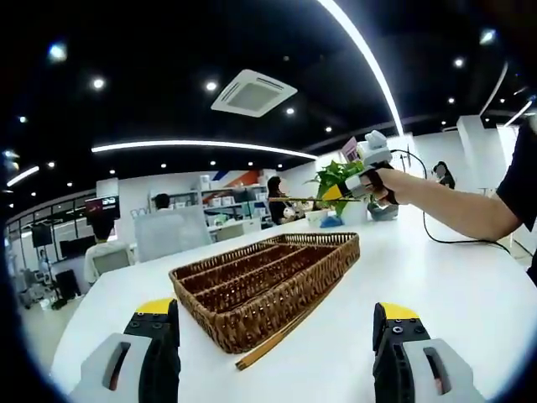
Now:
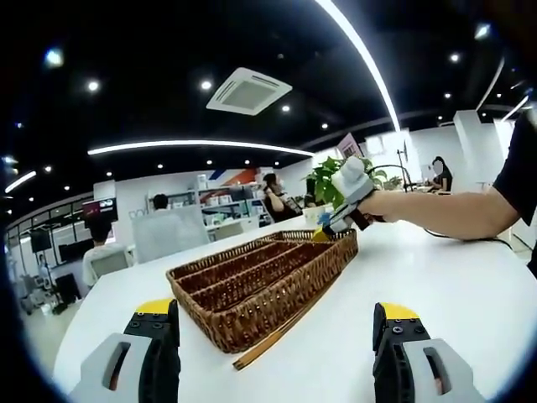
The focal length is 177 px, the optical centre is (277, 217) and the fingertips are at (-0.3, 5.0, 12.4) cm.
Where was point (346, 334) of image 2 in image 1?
[347, 336]
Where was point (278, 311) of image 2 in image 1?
[280, 313]
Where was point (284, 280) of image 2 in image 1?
[287, 282]
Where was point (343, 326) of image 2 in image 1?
[343, 328]
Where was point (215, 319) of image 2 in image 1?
[219, 320]
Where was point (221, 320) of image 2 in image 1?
[225, 320]
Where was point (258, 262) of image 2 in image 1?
[260, 264]
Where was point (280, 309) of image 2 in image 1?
[283, 311]
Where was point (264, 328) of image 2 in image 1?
[267, 330]
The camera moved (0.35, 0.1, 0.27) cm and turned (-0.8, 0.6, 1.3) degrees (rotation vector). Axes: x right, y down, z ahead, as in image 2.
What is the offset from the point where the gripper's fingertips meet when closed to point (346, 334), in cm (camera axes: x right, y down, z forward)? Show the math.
In image 1: (347, 336)
Lens distortion: too large to triangulate
Estimated depth ≈ 13.7 cm
Right of the camera ≈ 6.8 cm
Down from the camera ≈ 11.5 cm
Offset = (right, down, depth) - fingertips = (6.8, 11.5, 13.7) - (-0.3, 5.0, 12.4) = (7.1, 6.5, 1.3) cm
Would the fingertips close on that exact spot? no
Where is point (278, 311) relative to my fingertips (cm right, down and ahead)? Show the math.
In image 1: (280, 313)
Lens distortion: small
With the camera's turn undone = (280, 313) rotated by (0.8, -0.6, -1.3) degrees = (280, 310)
Shift in x = 280 - 278 = 2 px, too small to triangulate
Estimated depth ≈ 17.9 cm
Right of the camera ≈ 0.1 cm
Down from the camera ≈ 10.6 cm
Offset = (right, down, depth) - fingertips = (0.1, 10.6, 17.9) - (-0.3, 5.0, 12.4) = (0.4, 5.6, 5.5) cm
Would the fingertips close on that exact spot? no
